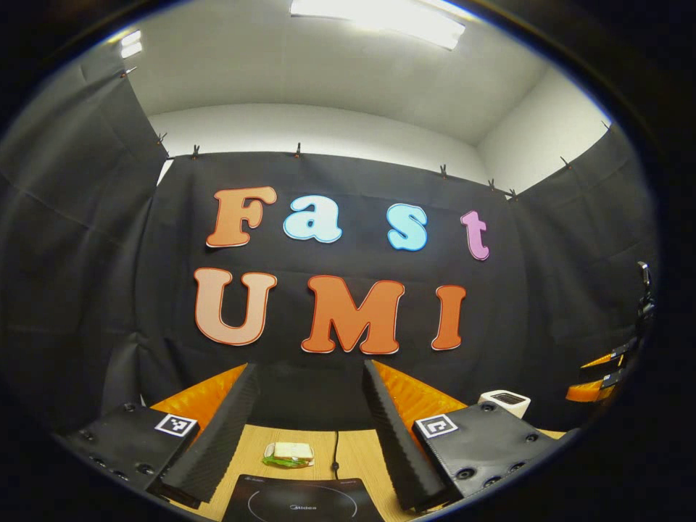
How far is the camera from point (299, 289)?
781mm

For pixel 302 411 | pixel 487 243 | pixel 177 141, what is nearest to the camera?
pixel 302 411

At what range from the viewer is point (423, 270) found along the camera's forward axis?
857 millimetres

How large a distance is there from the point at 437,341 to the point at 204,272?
36.15 inches

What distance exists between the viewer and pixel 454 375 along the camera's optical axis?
76.1 centimetres

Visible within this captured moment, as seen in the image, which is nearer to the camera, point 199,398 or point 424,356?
point 199,398

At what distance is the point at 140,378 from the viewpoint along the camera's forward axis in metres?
0.478

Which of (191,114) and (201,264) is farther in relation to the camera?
(191,114)

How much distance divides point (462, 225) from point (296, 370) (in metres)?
0.943

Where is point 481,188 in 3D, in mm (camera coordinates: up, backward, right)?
(421, -1017, 719)

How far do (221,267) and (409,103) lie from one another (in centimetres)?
249.0

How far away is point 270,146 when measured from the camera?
5.165 feet

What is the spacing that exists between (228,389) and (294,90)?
8.411 feet

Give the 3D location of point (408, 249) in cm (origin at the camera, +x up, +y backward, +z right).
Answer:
(4.8, -87.6, 23.6)

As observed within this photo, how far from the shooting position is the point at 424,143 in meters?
2.015

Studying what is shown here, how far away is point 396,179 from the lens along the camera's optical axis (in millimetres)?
975

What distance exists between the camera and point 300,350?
732mm

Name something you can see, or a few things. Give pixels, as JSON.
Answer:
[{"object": "induction cooktop", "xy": [302, 501]}]
